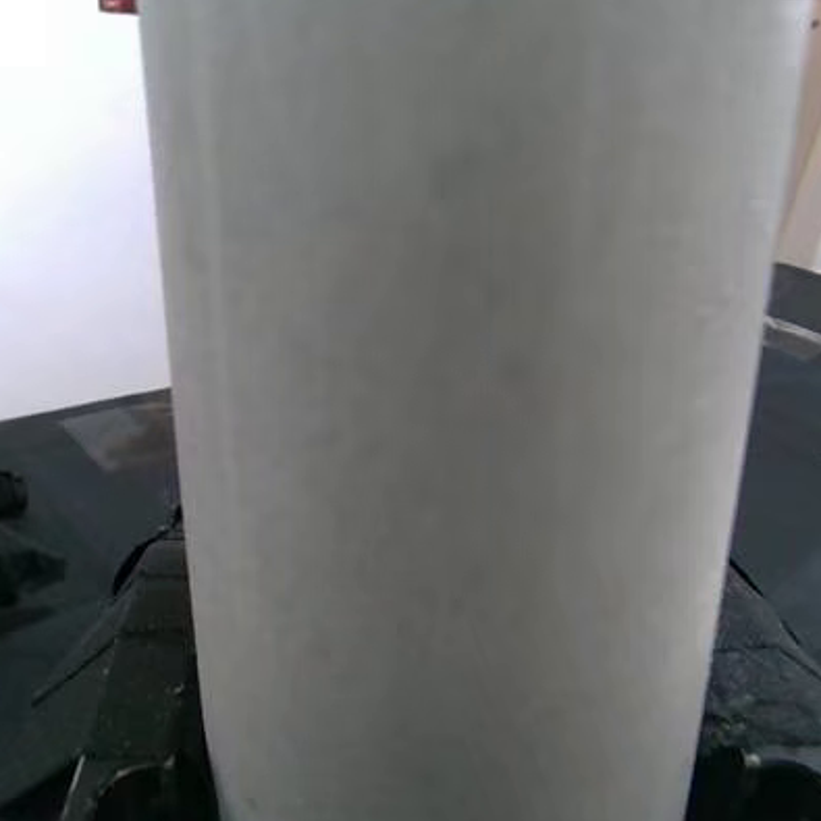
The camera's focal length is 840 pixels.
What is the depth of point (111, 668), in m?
0.066
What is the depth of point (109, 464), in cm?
39.7
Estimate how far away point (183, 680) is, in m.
0.064
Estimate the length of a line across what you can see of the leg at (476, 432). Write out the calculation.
True size ≈ 3.8 cm
Endpoints: (177, 432), (747, 432)
Size in pixels = 747 - 177 = 570 px
